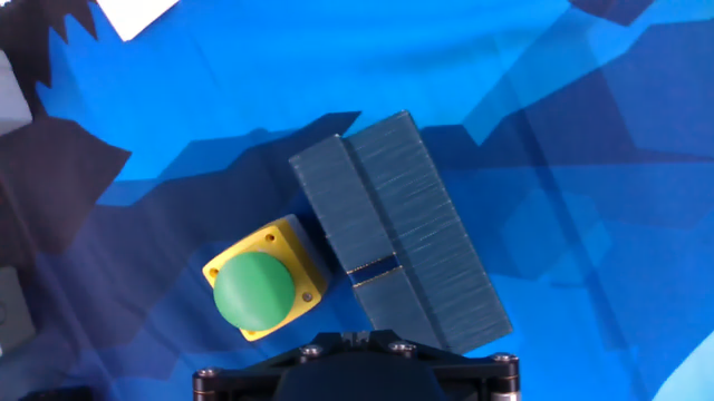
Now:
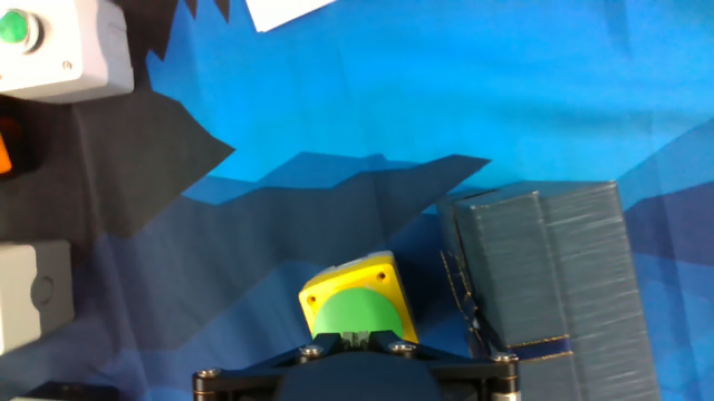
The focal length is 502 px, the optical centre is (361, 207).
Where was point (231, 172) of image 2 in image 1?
[133, 173]
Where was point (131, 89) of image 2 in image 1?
[29, 120]
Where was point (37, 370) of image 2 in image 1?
[17, 384]
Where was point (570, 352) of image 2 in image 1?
[401, 267]
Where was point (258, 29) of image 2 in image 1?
[124, 39]
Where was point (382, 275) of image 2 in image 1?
[271, 237]
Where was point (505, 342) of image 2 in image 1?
[344, 270]
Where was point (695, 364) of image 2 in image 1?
[589, 258]
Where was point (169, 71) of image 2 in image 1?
[58, 96]
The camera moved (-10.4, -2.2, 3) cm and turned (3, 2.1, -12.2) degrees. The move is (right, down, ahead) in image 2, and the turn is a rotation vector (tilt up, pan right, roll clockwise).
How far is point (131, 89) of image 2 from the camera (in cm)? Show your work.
In image 1: (29, 120)
Lens distortion: small
Corrected for the turn = (29, 120) rotated by (-3, -2.1, 12.2) degrees = (30, 74)
Disparity in x = 30 − 131 = -101 px
Pixels from centre = 30 − 361 = -331 px
Depth = (focal length × move right − pixels from centre × move ahead) ÷ disparity = (502 × (-10.4) − (-331) × 3) ÷ (-101) = (-5220.8 − (-993)) ÷ (-101) = -4227.8 ÷ (-101) = 41.9 cm
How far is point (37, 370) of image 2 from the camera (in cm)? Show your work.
In image 1: (17, 384)
Lens distortion: small
Corrected for the turn = (17, 384) rotated by (-3, -2.1, 12.2) degrees = (-51, 336)
Disparity in x = -51 − 37 = -88 px
Pixels from centre = -51 − 361 = -412 px
Depth = (focal length × move right − pixels from centre × move ahead) ÷ disparity = (502 × (-10.4) − (-412) × 3) ÷ (-88) = (-5220.8 − (-1236)) ÷ (-88) = -3984.8 ÷ (-88) = 45.3 cm
